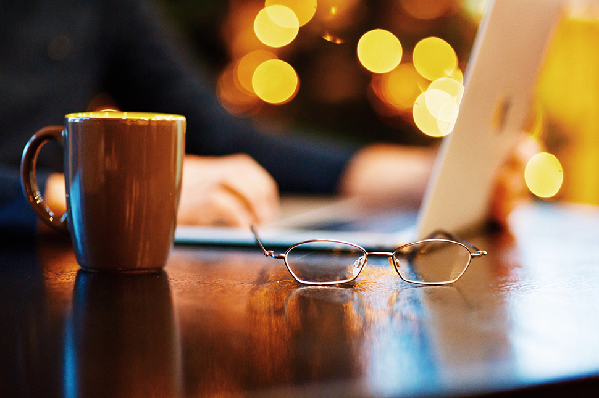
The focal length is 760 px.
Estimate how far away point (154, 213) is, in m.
0.481
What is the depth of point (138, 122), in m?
0.469
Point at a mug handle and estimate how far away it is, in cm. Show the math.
Position in the image: (32, 180)
Edges: (37, 131), (43, 221)
Size in pixels = sqrt((43 - 37)**2 + (221 - 131)**2) = 90 px
Physical size ~ 6.2 cm
Distance = focal length * physical size / size in pixels = 760 * 6.2 / 90 = 52.4 cm
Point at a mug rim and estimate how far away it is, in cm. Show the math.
Position in the image: (122, 115)
Edges: (65, 115), (184, 116)
Size in pixels = sqrt((184 - 65)**2 + (116 - 115)**2) = 119 px
Physical size ~ 7.4 cm
Distance = focal length * physical size / size in pixels = 760 * 7.4 / 119 = 47.3 cm
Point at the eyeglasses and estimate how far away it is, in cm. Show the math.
Position in the image: (353, 258)
Edges: (264, 255), (485, 255)
Size in pixels = 485 - 264 = 221 px
Physical size ~ 15.2 cm
Distance = focal length * physical size / size in pixels = 760 * 15.2 / 221 = 52.3 cm
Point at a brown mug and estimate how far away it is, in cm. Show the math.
Position in the image: (115, 187)
Edges: (101, 111), (131, 271)
Size in pixels = sqrt((131 - 101)**2 + (271 - 111)**2) = 163 px
Physical size ~ 10.2 cm
Distance = focal length * physical size / size in pixels = 760 * 10.2 / 163 = 47.6 cm
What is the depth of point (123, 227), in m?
0.474
